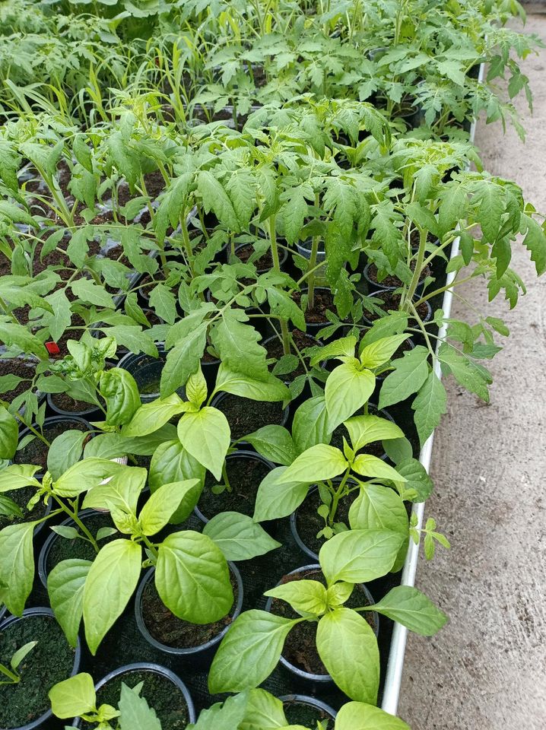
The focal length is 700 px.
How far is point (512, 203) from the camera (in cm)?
59.1
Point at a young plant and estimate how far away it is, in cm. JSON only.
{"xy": [329, 618], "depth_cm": 51.2}
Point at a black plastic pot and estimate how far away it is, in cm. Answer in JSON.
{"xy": [296, 670], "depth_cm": 58.4}
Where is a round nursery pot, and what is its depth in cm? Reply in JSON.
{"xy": [306, 630], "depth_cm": 62.2}
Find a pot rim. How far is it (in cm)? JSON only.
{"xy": [187, 649], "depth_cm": 59.4}
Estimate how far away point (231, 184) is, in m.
0.586
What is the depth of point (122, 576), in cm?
49.2
